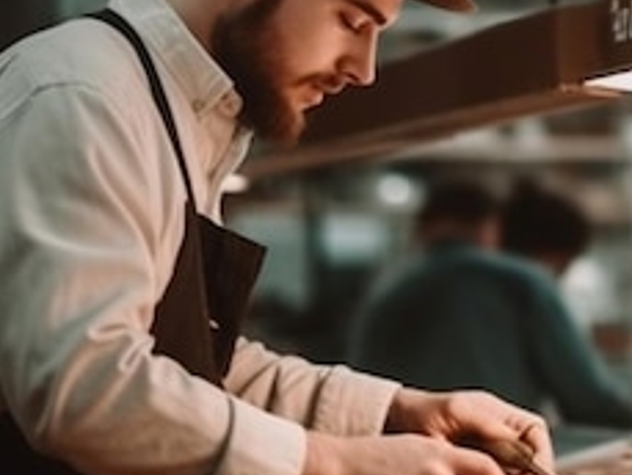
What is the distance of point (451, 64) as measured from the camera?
10.7 feet

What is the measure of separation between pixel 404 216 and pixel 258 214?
893mm

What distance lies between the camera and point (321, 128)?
3.87 meters

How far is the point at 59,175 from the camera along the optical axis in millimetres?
2306

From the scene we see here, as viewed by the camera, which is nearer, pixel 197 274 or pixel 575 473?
pixel 197 274

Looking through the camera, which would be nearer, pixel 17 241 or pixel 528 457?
pixel 17 241

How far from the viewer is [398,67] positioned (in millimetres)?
3503

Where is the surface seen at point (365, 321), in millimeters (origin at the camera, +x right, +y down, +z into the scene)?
(161, 273, 6375)

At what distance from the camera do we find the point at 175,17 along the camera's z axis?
2.60m

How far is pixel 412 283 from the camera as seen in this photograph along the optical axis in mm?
6233

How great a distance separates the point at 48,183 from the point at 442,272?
157 inches

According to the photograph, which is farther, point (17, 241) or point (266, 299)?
point (266, 299)

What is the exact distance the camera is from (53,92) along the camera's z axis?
2.37 metres

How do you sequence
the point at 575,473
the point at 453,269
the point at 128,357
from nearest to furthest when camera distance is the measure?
the point at 128,357 → the point at 575,473 → the point at 453,269

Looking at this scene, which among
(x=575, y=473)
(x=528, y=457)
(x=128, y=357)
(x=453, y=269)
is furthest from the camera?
(x=453, y=269)

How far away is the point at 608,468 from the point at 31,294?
1.47 metres

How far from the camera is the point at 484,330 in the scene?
6.24m

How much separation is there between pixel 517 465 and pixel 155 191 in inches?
26.5

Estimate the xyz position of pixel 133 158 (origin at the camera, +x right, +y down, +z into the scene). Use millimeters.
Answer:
(-219, -95, 2387)

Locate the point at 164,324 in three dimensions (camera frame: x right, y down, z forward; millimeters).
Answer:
(-191, 110, 2493)

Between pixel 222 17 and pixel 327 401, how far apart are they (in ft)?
2.08

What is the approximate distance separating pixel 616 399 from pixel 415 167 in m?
5.46

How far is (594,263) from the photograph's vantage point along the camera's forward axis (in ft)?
36.5
